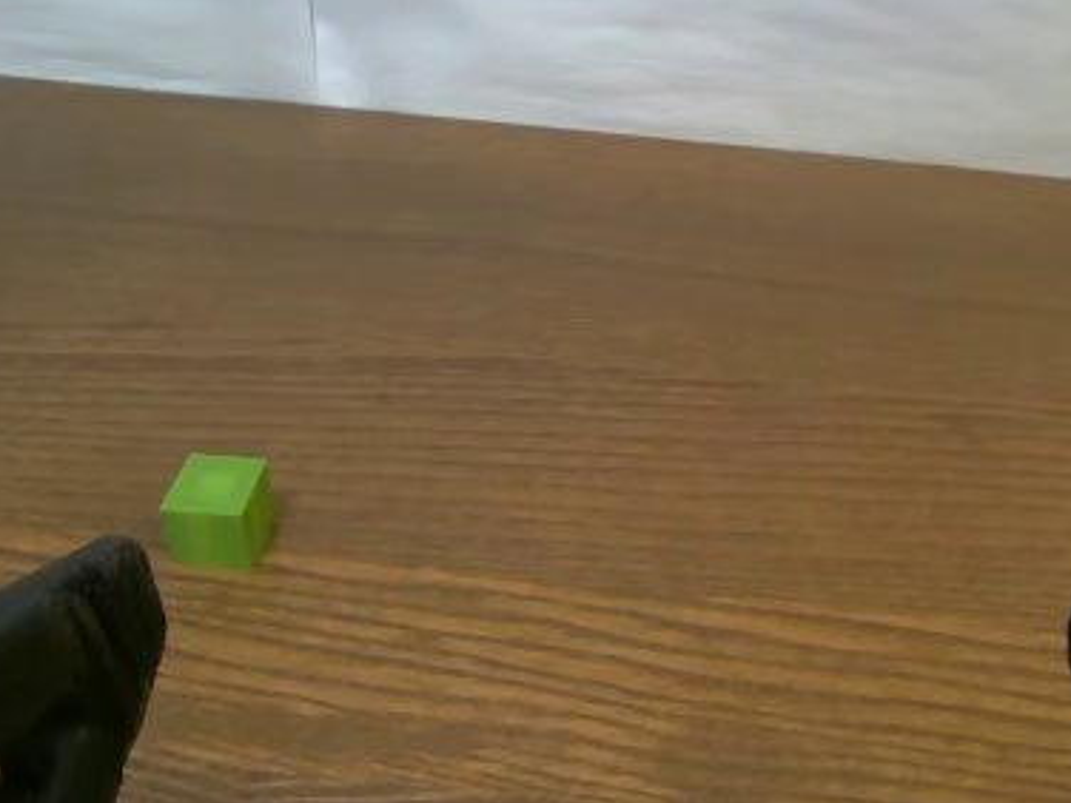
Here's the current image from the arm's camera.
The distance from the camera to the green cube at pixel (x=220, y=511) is 295 mm.
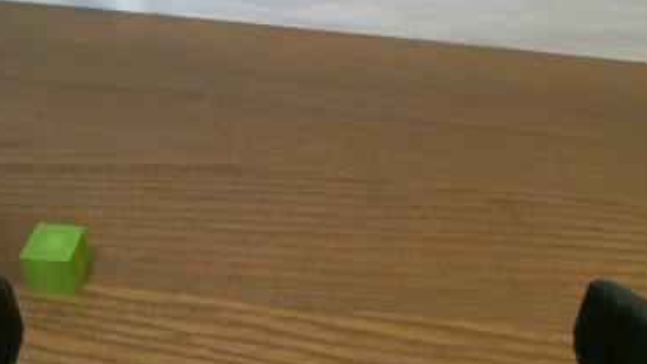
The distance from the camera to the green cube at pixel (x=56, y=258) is 295 mm.
